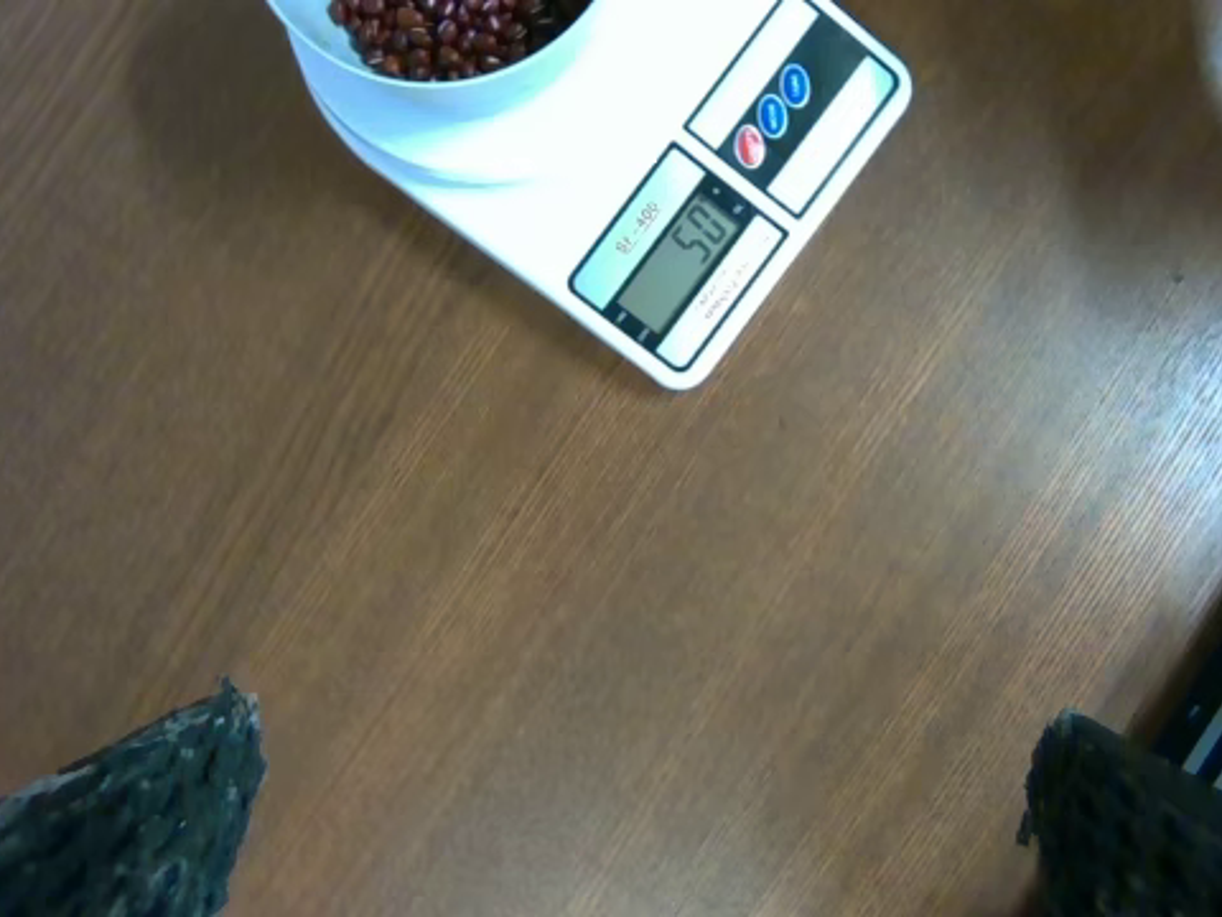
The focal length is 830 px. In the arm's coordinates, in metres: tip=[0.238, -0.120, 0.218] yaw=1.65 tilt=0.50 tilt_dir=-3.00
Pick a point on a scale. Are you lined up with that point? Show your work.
Scale: pixel (642, 187)
Where the gripper would land: (674, 573)
Gap right in the image ≈ -0.014 m
Gap up in the image ≈ 0.144 m
Image right, in the arm's axes = (cos(yaw), sin(yaw)) = (cos(1.65), sin(1.65)) = (-0.079, 0.997)
Image up, in the arm's axes = (-sin(yaw), cos(yaw)) = (-0.997, -0.079)
Move = gap right · image right + gap up · image up = -0.014 · (-0.079, 0.997) + 0.144 · (-0.997, -0.079) = (-0.142, -0.025) m
New position = tip + move = (0.238, -0.120) + (-0.142, -0.025) = (0.096, -0.145) m
Distance to move = √((-0.142)² + (-0.025)²) = 0.144 m
Lined up (within 0.02 m)? 0.144 ≥ 0.02, so no
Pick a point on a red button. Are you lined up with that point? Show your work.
Red button: pixel (749, 141)
Where the gripper would land: (674, 573)
Gap right in the image ≈ 0.026 m
Gap up in the image ≈ 0.163 m
Image right, in the arm's axes = (cos(yaw), sin(yaw)) = (cos(1.65), sin(1.65)) = (-0.079, 0.997)
Image up, in the arm's axes = (-sin(yaw), cos(yaw)) = (-0.997, -0.079)
Move = gap right · image right + gap up · image up = 0.026 · (-0.079, 0.997) + 0.163 · (-0.997, -0.079) = (-0.165, 0.013) m
New position = tip + move = (0.238, -0.120) + (-0.165, 0.013) = (0.073, -0.107) m
Distance to move = √((-0.165)² + 0.013²) = 0.166 m
Lined up (within 0.02 m)? 0.166 ≥ 0.02, so no
